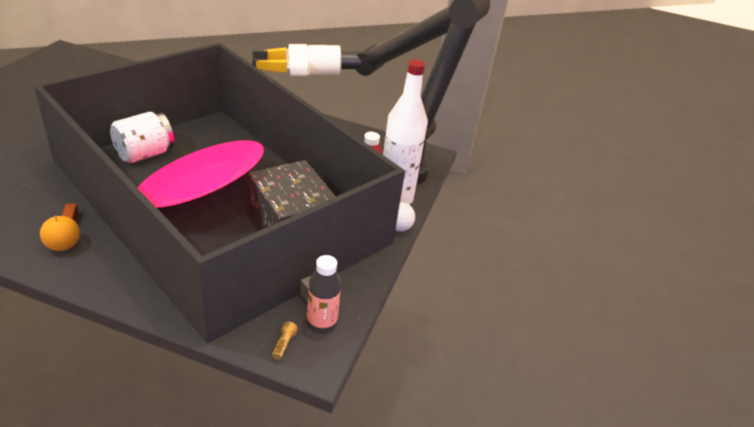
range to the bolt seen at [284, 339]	3 feet.
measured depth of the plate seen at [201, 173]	4 feet.
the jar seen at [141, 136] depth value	4 feet.
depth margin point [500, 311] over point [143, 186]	3 feet.
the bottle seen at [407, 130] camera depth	4 feet.
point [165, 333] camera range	3 feet.
